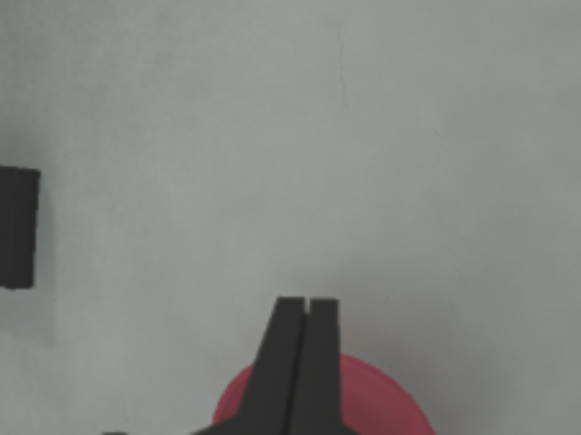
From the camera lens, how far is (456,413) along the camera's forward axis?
0.23 meters

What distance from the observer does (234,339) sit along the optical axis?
0.887ft

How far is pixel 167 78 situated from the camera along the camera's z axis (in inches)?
11.37

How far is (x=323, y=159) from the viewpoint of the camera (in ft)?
0.83

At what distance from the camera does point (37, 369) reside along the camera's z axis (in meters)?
0.33

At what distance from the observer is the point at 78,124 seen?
12.37 inches
